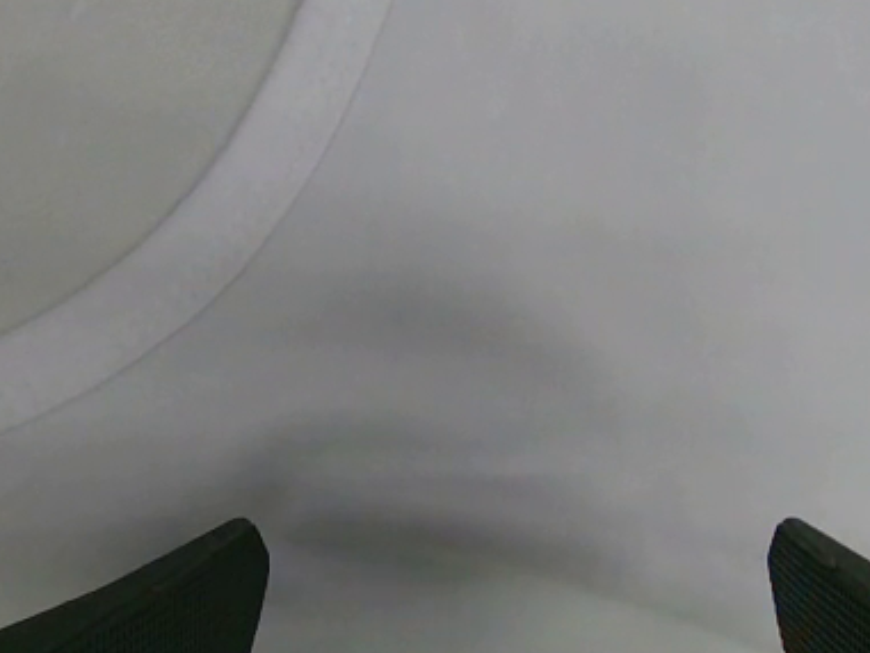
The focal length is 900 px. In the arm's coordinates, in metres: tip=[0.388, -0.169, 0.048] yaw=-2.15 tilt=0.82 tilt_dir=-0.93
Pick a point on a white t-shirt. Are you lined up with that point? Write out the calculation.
White t-shirt: at (642, 218)
Where the gripper would land if lowered straight down: (466, 508)
Offset right in the picture: about 0.037 m
Offset up in the picture: about 0.057 m
Picture right, in the arm's axes = (cos(yaw), sin(yaw)) = (cos(-2.15), sin(-2.15)) = (-0.547, -0.837)
Picture up, in the arm's axes = (-sin(yaw), cos(yaw)) = (0.837, -0.547)
Move = offset right * picture right + offset up * picture up = 0.037 * (-0.547, -0.837) + 0.057 * (0.837, -0.547) = (0.027, -0.062) m
Target = tip + move = (0.388, -0.169) + (0.027, -0.062) = (0.415, -0.231) m
Distance to move = sqrt(0.027^2 + (-0.062)^2) = 0.068 m
Lined up (within 0.02 m)? 0.068 >= 0.02, so no
